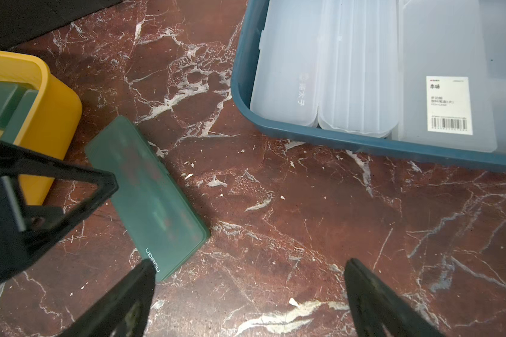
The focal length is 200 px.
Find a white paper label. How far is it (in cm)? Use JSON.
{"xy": [446, 89], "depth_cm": 19.2}
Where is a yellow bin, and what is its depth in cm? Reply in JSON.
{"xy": [51, 122], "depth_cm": 26.8}
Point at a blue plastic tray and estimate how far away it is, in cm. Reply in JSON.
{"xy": [330, 139], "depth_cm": 18.4}
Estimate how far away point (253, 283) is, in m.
0.222
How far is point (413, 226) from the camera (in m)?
0.216
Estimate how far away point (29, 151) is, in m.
0.119
